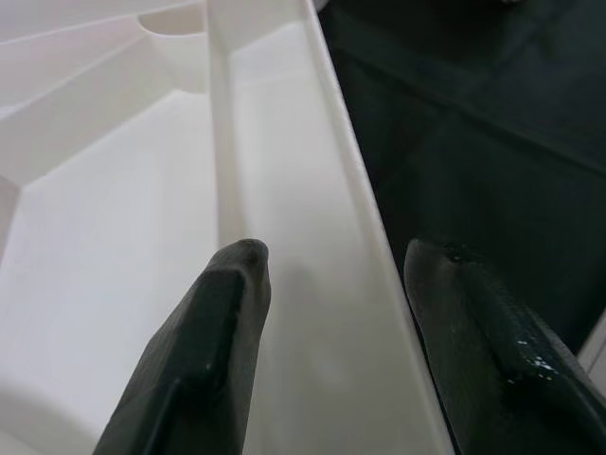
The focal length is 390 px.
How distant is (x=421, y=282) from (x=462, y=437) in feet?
0.104

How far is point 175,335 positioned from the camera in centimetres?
6.3

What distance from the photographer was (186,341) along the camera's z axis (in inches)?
2.42

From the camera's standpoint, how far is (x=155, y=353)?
0.063m

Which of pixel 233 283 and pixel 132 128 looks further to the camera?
pixel 132 128

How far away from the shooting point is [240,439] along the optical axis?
6.8cm

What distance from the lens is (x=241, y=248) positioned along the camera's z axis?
89mm

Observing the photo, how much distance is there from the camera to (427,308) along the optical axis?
0.287 feet

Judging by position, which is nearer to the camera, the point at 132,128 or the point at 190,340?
the point at 190,340

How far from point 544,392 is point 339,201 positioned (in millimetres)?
111

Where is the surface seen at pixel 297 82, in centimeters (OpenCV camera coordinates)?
(-0.4, -7.3, 19.8)

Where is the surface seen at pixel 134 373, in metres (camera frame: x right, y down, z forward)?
(-0.028, 0.024, 0.063)

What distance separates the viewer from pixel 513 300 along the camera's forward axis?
6.6 cm

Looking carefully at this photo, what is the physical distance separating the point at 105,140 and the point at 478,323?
0.205 meters

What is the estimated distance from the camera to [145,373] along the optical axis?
0.061 metres

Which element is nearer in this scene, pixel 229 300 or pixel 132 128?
pixel 229 300
